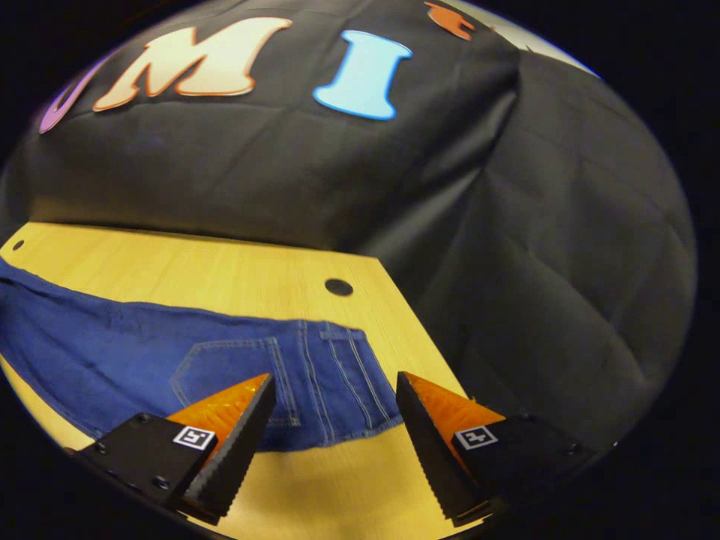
Depth to pixel (440, 119), please. Measure in meters.

As far as I can tell, pixel (440, 119) is 0.440 m from the camera.

how far away is pixel (369, 204) from the camera in this shot
Measure in meters.

The camera depth at pixel (369, 204) is 0.521 m.

depth from camera for pixel (483, 290)
Measure in meters.

Pixel (483, 290) has a depth from the camera of 0.617 m.

From the camera, how far is pixel (296, 214) in meters?

The image puts pixel (296, 214) at a depth of 0.469 m.

How far is pixel (483, 290) away from pixel (369, 204) in meters?

The segment joining pixel (483, 290) and pixel (369, 204) has a length of 0.414 m.

camera to pixel (526, 196) distance pls
Measure in meters.

The range from the camera to pixel (526, 196) is 0.510 m.

Distance from camera: which is greater, pixel (155, 157) or pixel (371, 160)?

Of the two, pixel (155, 157) and pixel (371, 160), the farther is pixel (371, 160).

